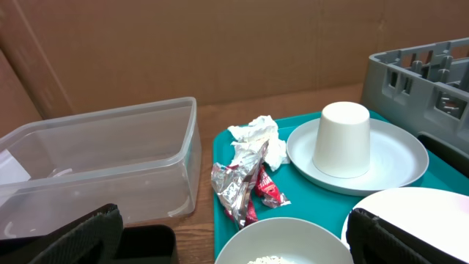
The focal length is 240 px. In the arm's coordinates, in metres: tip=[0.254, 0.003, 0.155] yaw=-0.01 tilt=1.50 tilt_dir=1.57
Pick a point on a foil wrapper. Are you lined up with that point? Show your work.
Foil wrapper: pixel (233, 178)
Going straight down, the gripper lands: below the picture
Gap right in the picture ≈ -0.018 m
Gap up in the picture ≈ 0.160 m
Picture right, in the arm's axes = (cos(yaw), sin(yaw)) = (cos(-0.01), sin(-0.01)) = (1.000, -0.010)
Picture up, in the arm's axes = (-sin(yaw), cos(yaw)) = (0.010, 1.000)
Move = gap right × picture right + gap up × picture up = -0.018 × (1.000, -0.010) + 0.160 × (0.010, 1.000) = (-0.016, 0.160) m
Goal = tip + move = (0.254, 0.003) + (-0.016, 0.160) = (0.238, 0.163) m
Distance to move = √((-0.016)² + 0.160²) = 0.161 m
Lined up (within 0.02 m)? 0.161 ≥ 0.02, so no
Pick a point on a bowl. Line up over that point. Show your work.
Bowl: pixel (287, 237)
Going straight down, the gripper lands: below the picture
Gap right in the picture ≈ 0.034 m
Gap up in the picture ≈ 0.081 m
Picture right, in the arm's axes = (cos(yaw), sin(yaw)) = (cos(-0.01), sin(-0.01)) = (1.000, -0.010)
Picture up, in the arm's axes = (-sin(yaw), cos(yaw)) = (0.010, 1.000)
Move = gap right × picture right + gap up × picture up = 0.034 × (1.000, -0.010) + 0.081 × (0.010, 1.000) = (0.035, 0.081) m
Goal = tip + move = (0.254, 0.003) + (0.035, 0.081) = (0.289, 0.084) m
Distance to move = √(0.035² + 0.081²) = 0.088 m
Lined up already (within 0.02 m)? 0.088 ≥ 0.02, so no
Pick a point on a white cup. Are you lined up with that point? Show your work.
White cup: pixel (341, 158)
Going straight down, the gripper lands: below the picture
Gap right in the picture ≈ 0.122 m
Gap up in the picture ≈ 0.185 m
Picture right, in the arm's axes = (cos(yaw), sin(yaw)) = (cos(-0.01), sin(-0.01)) = (1.000, -0.010)
Picture up, in the arm's axes = (-sin(yaw), cos(yaw)) = (0.010, 1.000)
Move = gap right × picture right + gap up × picture up = 0.122 × (1.000, -0.010) + 0.185 × (0.010, 1.000) = (0.124, 0.184) m
Goal = tip + move = (0.254, 0.003) + (0.124, 0.184) = (0.378, 0.187) m
Distance to move = √(0.124² + 0.184²) = 0.222 m
Lined up (within 0.02 m)? 0.222 ≥ 0.02, so no
